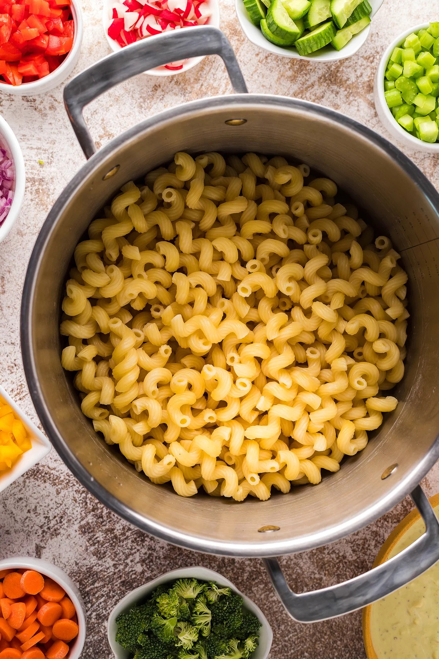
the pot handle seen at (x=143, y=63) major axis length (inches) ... 4
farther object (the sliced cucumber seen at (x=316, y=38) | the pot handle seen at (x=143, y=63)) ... sliced cucumber
